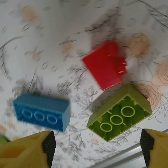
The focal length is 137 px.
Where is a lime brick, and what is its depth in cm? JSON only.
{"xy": [119, 114], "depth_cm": 13.6}
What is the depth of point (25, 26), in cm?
13.4
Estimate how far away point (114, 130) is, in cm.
15.1
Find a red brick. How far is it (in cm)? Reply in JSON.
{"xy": [105, 68], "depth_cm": 10.3}
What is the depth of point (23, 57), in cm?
15.2
